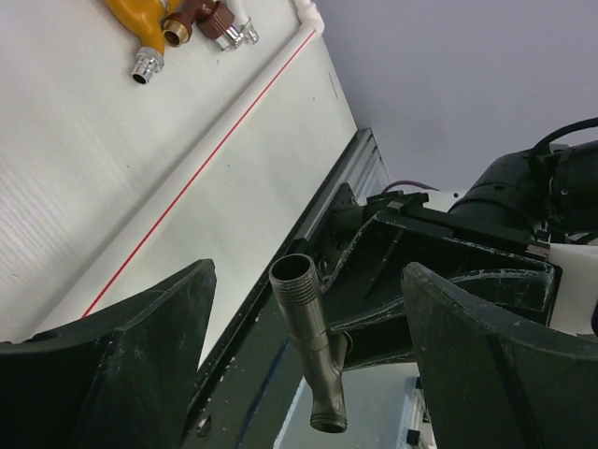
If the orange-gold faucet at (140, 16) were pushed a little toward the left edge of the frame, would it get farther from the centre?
yes
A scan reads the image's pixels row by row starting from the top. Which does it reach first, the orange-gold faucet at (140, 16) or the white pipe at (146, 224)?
the orange-gold faucet
